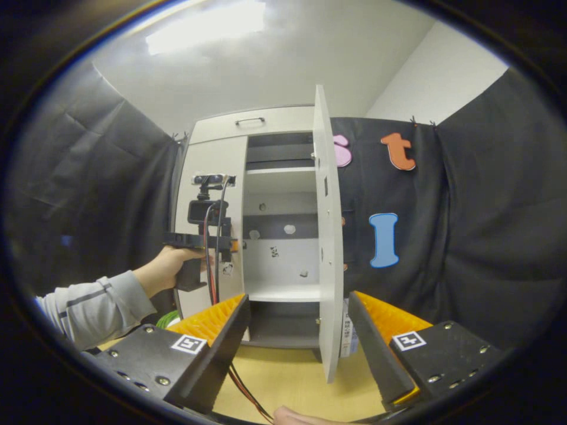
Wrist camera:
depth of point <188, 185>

The range from the camera to point <188, 185> is 0.563 m.

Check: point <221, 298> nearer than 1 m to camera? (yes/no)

Yes

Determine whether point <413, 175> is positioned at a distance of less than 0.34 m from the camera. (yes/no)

No

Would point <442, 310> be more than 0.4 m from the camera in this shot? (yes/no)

Yes

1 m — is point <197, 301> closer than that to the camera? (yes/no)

Yes

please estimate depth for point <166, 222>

By my estimate, point <166, 222> is 1.008 m from the camera.

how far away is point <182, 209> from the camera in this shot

Along the camera's viewing axis, point <182, 209> is 0.549 m out.

